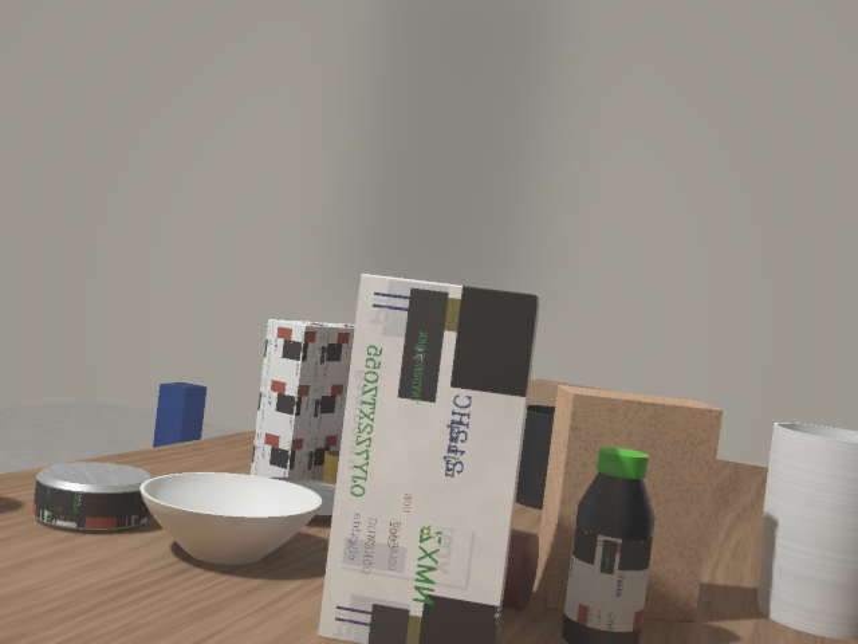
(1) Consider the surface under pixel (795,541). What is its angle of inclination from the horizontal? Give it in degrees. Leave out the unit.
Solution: 88
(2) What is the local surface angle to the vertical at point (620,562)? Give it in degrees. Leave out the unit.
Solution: 0
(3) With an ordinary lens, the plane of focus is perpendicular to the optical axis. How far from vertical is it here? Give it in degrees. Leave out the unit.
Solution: 2
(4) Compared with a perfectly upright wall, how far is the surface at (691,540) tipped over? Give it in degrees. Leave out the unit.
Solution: 0
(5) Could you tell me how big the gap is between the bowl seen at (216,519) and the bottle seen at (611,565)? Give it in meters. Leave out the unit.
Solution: 0.178
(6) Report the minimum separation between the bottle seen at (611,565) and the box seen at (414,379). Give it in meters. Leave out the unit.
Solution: 0.042
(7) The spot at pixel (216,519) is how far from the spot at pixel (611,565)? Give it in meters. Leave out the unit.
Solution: 0.249
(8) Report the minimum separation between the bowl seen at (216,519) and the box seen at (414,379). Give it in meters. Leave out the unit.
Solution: 0.059
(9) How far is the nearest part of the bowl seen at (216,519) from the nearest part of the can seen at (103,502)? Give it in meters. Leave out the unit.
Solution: 0.017
